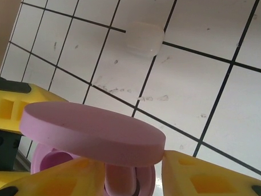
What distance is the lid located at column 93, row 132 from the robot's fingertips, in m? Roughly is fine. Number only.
0.03
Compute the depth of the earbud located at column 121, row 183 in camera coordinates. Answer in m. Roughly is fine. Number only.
0.09
